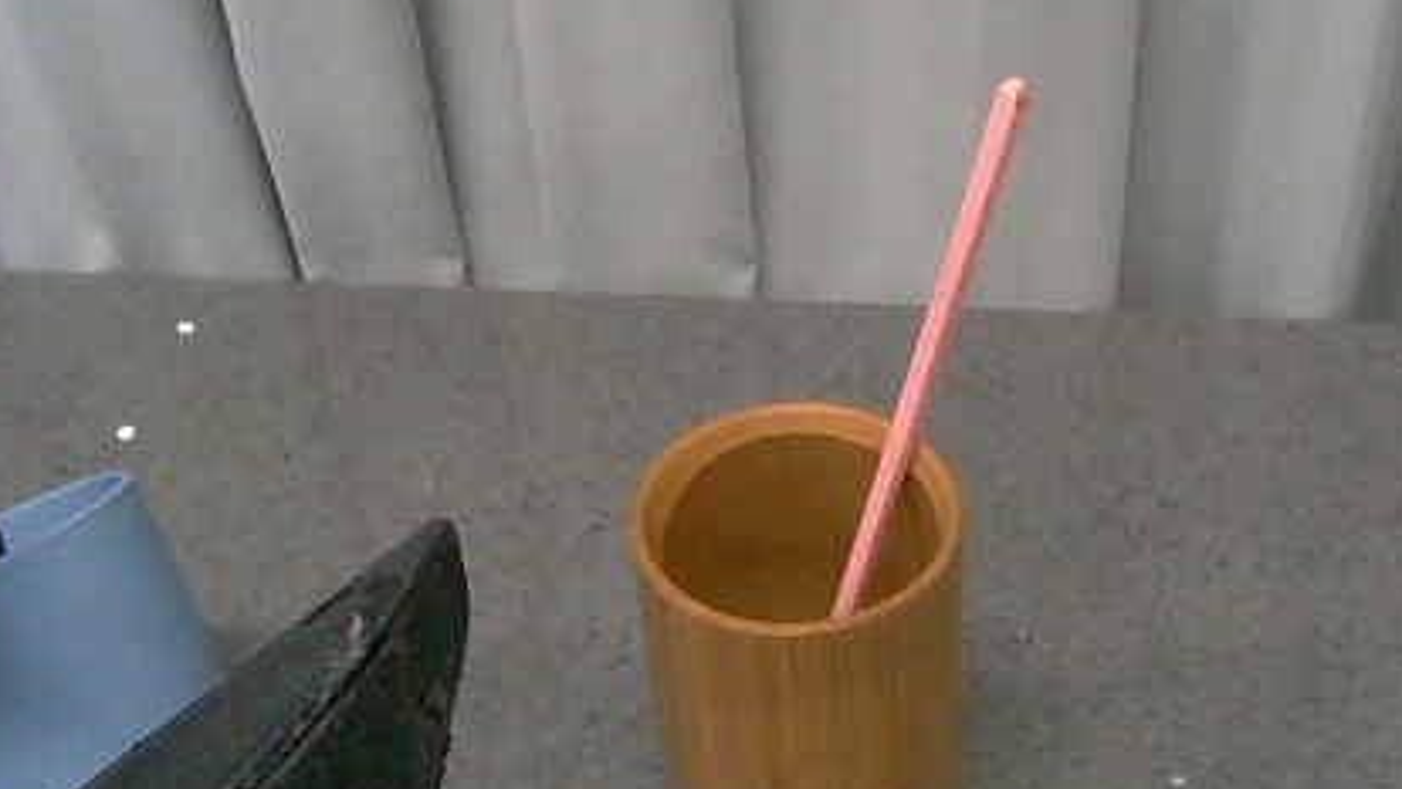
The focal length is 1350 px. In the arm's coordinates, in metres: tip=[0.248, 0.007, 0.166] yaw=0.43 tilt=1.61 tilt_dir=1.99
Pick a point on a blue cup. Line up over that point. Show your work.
Blue cup: at (11, 678)
Going straight down, the gripper lands: below the image
Error right in the image ≈ -0.236 m
Error up in the image ≈ 0.174 m
Image right, in the arm's axes = (cos(yaw), sin(yaw)) = (cos(0.43), sin(0.43)) = (0.909, 0.417)
Image up, in the arm's axes = (-sin(yaw), cos(yaw)) = (-0.417, 0.909)
Move = error right × image right + error up × image up = -0.236 × (0.909, 0.417) + 0.174 × (-0.417, 0.909) = (-0.287, 0.060) m
Goal = tip + move = (0.248, 0.007) + (-0.287, 0.060) = (-0.039, 0.067) m
Distance to move = √((-0.287)² + 0.060²) = 0.293 m
Lined up already (within 0.02 m)? 0.293 ≥ 0.02, so no
